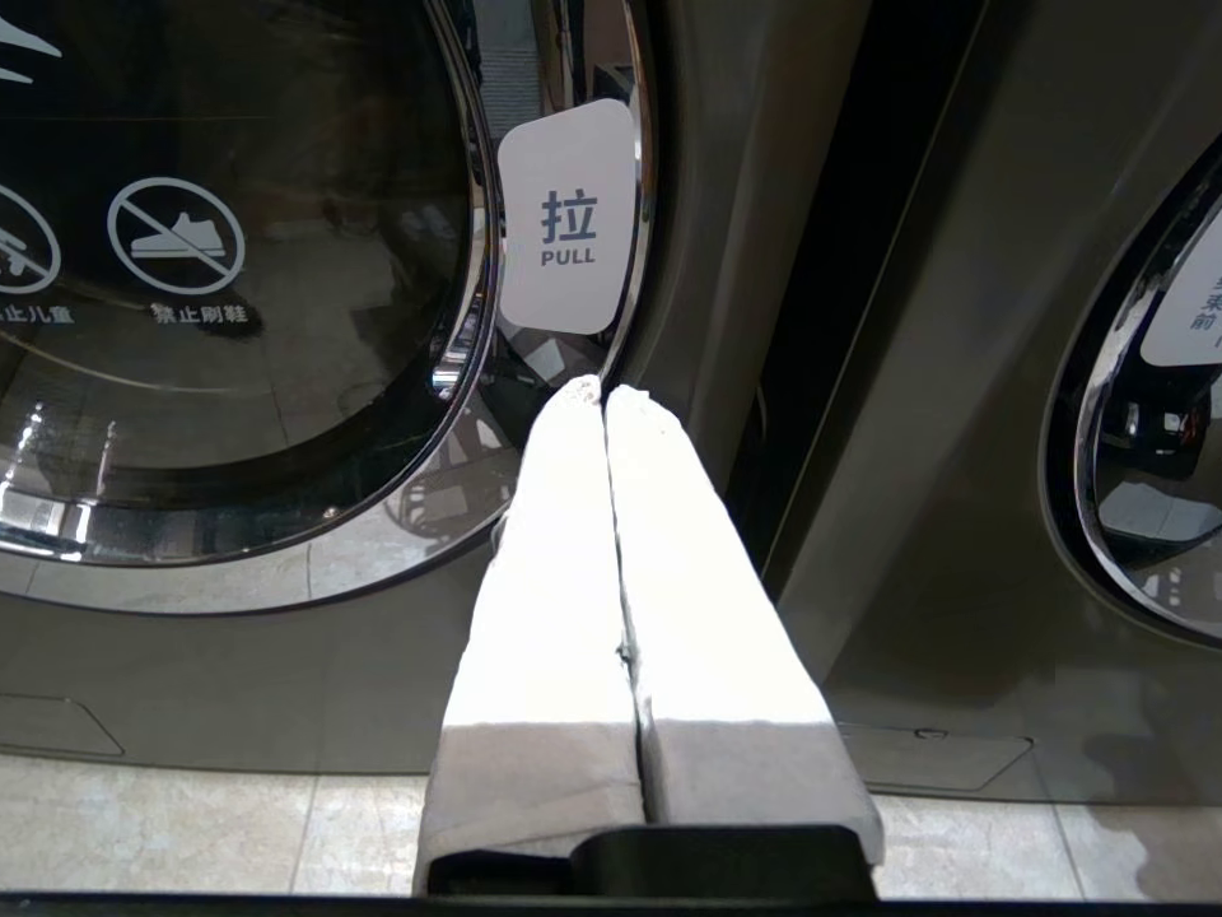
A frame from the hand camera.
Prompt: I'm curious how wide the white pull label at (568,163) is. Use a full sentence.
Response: In reality, the white pull label at (568,163) is 4.9 cm wide.

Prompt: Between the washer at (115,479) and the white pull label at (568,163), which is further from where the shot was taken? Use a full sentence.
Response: As for the white pull label at (568,163) and the washer at (115,479), the farther away is the washer.

